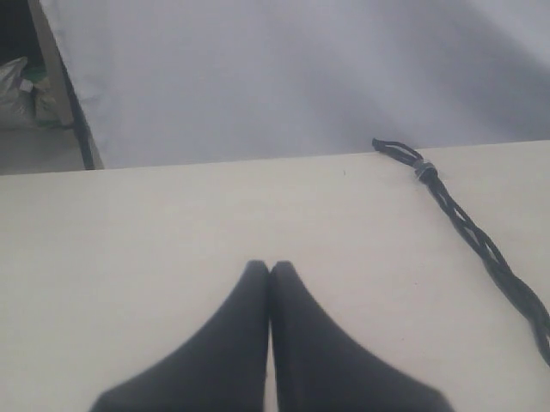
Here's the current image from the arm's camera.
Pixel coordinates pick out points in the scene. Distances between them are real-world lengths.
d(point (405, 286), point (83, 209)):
429 millimeters.
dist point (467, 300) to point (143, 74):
668 millimeters.
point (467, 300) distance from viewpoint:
411 millimeters.
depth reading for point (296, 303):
90 millimeters.
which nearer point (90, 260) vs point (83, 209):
Point (90, 260).
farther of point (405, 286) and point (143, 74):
Point (143, 74).
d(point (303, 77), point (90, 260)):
524 millimeters.
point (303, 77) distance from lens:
823 millimeters.
